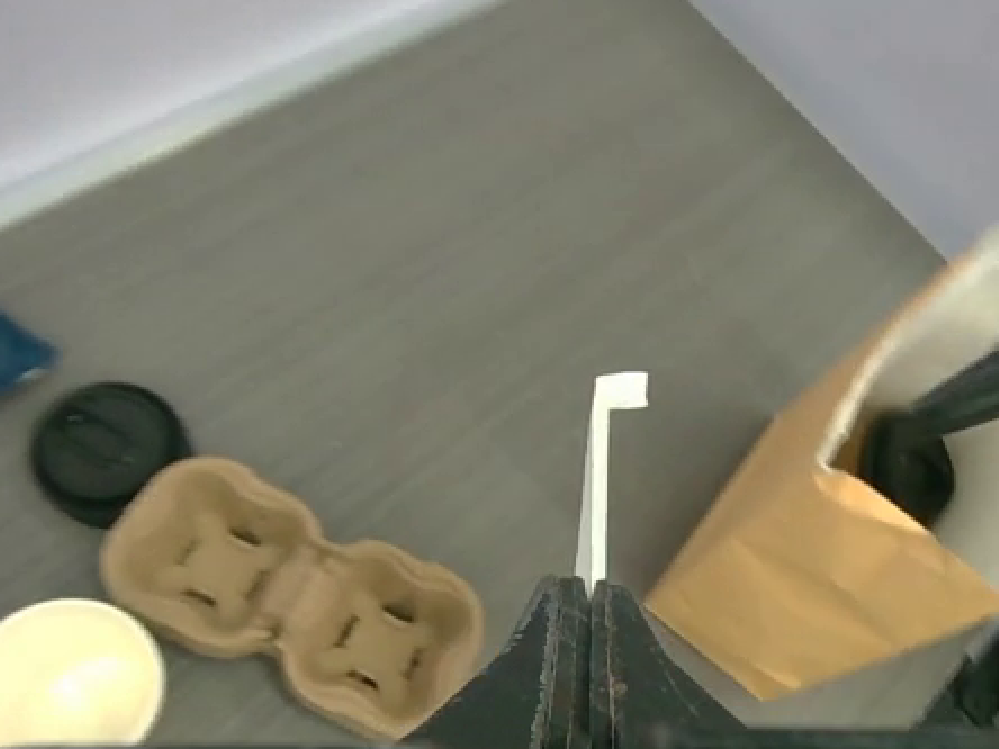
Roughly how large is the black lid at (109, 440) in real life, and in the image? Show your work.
Physical span ≈ 8.7 cm
Endpoints: (47, 497), (159, 396)
Span in the image = √((159 − 47)² + (497 − 396)²) = 151 px
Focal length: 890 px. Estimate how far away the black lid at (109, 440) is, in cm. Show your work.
Distance from the camera = focal length × physical span / span in the image = 890 × 8.7 / 151 = 51.3 cm
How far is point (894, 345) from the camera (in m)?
0.468
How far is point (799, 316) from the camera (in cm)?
79.0
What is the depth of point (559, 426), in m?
0.679
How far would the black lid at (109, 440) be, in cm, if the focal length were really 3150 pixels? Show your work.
Distance from the camera = focal length × physical span / span in the image = 3150 × 8.7 / 151 = 181.5 cm
